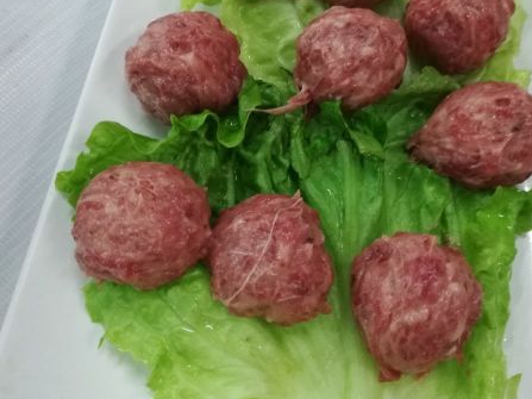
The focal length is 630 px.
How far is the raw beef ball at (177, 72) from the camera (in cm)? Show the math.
Edges: (124, 67), (244, 67)
True span ≈ 4.6 cm
Apparent span = 244 − 124 = 120 px
Distance from the camera = focal length × true span / apparent span = 630 × 4.6 / 120 = 24.1 cm
